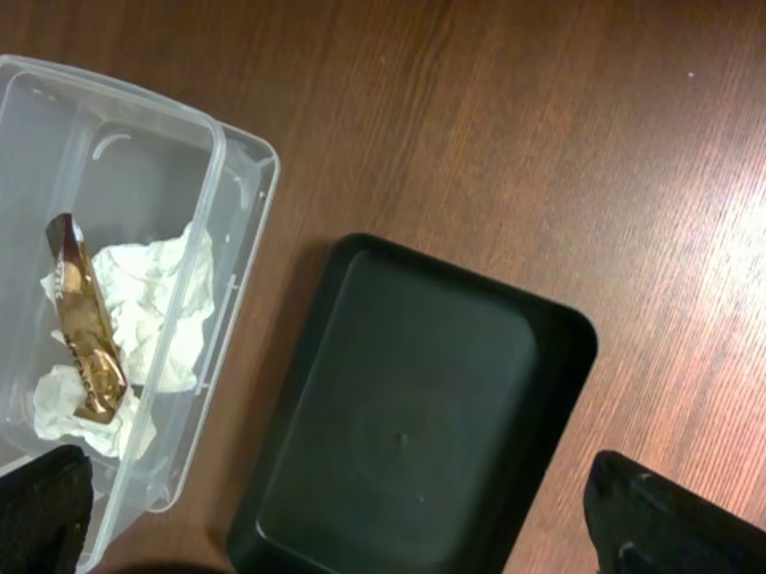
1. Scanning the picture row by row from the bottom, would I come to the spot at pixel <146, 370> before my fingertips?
no
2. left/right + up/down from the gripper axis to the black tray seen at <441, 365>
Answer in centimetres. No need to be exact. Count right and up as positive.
(8, -14)
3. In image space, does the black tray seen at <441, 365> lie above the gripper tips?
yes
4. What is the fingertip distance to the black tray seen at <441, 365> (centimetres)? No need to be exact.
30
